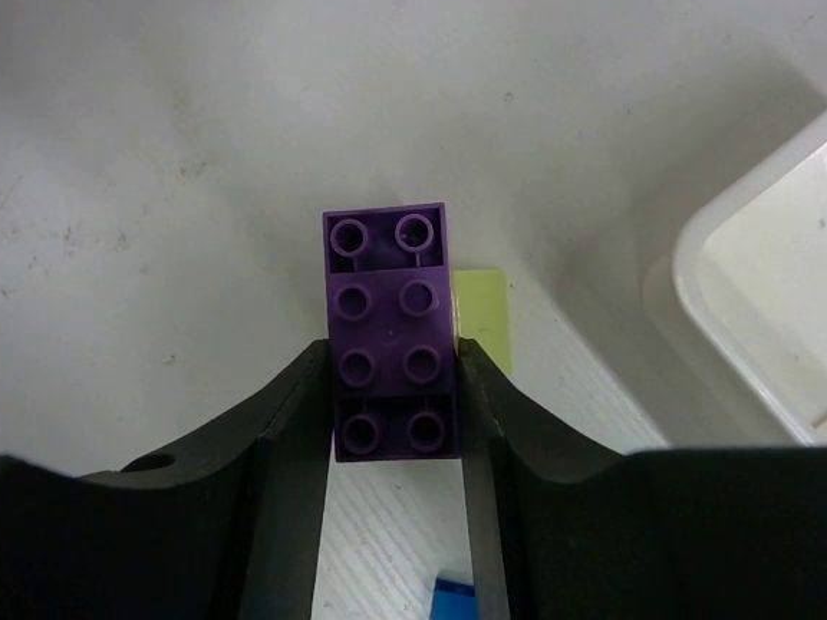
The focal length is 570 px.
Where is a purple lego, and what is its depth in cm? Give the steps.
Location: (388, 269)
Edge pixels: (383, 208), (398, 457)
Apparent size = sqrt((398 - 383)^2 + (457 - 208)^2) = 249 px
Real size ≈ 6.2 cm
Distance = focal length * real size / apparent size = 570 * 6.2 / 249 = 14.2 cm
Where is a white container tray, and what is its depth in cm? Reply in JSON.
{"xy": [774, 261], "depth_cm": 16.4}
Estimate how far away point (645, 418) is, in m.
0.17
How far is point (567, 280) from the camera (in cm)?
17.3
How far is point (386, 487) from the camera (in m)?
0.18
